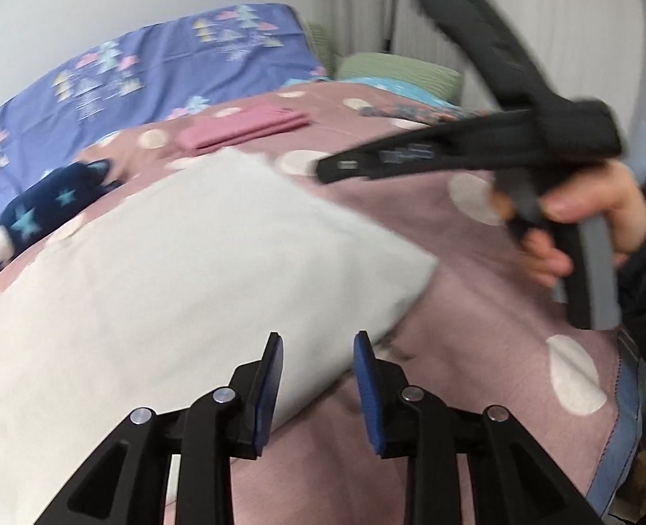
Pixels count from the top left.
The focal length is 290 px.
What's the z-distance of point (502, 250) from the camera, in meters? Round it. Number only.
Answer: 0.22
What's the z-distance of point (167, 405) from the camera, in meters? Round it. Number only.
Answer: 0.13
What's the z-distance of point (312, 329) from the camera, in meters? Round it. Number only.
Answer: 0.17
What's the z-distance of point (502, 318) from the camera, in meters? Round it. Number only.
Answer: 0.17
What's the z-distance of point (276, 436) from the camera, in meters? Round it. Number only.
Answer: 0.13
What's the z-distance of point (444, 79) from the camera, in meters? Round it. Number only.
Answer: 0.81
